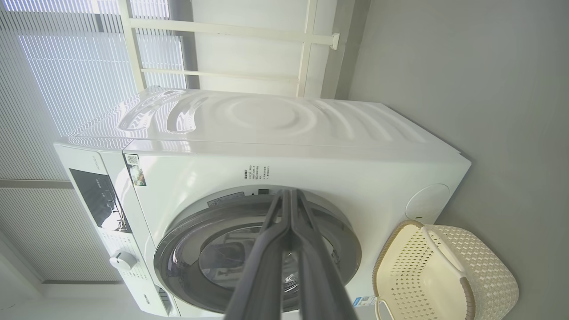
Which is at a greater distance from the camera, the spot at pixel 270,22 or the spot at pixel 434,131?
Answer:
The spot at pixel 270,22.
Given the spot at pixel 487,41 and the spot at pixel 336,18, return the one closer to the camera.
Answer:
The spot at pixel 487,41.
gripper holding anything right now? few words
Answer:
nothing, looks empty
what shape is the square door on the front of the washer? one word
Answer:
Round
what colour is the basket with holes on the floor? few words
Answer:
cream / beige
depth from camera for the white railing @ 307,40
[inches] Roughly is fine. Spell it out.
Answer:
Forty-three inches.
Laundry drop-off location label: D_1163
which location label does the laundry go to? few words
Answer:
D_1163
